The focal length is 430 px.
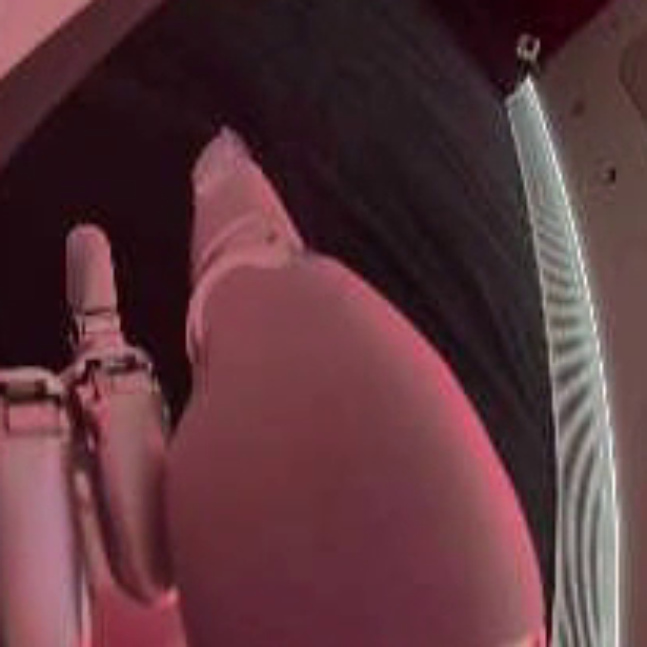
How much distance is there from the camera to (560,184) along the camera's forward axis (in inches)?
77.96

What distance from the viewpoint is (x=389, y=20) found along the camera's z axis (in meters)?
1.786

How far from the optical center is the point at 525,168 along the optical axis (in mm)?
2173

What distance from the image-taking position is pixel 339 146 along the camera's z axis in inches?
44.36

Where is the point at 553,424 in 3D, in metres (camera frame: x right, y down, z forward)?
(0.820, 0.270, 1.412)

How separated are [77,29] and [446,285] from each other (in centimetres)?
111.7

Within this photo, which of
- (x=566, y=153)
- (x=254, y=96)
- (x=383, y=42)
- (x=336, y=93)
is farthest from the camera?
(x=566, y=153)

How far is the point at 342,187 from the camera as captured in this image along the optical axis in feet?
3.501

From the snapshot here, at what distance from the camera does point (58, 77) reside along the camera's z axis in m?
0.266

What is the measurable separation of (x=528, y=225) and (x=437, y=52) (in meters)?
0.815

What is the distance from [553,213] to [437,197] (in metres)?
0.897

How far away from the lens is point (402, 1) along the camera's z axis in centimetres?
204.9

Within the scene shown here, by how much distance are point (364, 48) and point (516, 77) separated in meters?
1.658

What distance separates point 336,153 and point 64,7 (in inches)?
37.30

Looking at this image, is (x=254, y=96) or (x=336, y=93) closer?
(x=254, y=96)

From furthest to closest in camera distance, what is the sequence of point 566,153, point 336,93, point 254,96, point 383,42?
1. point 566,153
2. point 383,42
3. point 336,93
4. point 254,96

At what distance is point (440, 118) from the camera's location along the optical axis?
1.679m

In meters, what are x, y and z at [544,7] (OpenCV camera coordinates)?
(1.513, -1.562, 2.357)

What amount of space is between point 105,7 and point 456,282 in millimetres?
1150

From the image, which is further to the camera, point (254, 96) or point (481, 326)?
point (481, 326)

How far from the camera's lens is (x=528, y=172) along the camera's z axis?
214.3cm

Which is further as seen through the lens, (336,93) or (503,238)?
(503,238)

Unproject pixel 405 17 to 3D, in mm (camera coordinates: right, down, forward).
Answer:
(470, -1203, 1955)
